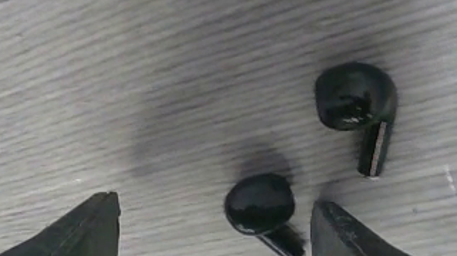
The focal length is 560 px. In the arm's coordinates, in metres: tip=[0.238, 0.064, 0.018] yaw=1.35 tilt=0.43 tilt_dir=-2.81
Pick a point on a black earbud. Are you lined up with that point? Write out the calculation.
Black earbud: at (259, 205)
Where the gripper would land: (218, 199)
Error right in the picture ≈ 0.013 m
Error up in the picture ≈ 0.006 m
Picture right, in the arm's axes = (cos(yaw), sin(yaw)) = (cos(1.35), sin(1.35)) = (0.219, 0.976)
Picture up, in the arm's axes = (-sin(yaw), cos(yaw)) = (-0.976, 0.219)
Move = error right × picture right + error up × picture up = 0.013 × (0.219, 0.976) + 0.006 × (-0.976, 0.219) = (-0.003, 0.014) m
Target = tip + move = (0.238, 0.064) + (-0.003, 0.014) = (0.235, 0.078) m
Distance to move = √((-0.003)² + 0.014²) = 0.014 m
Lined up (within 0.02 m)? 0.014 < 0.02, so yes
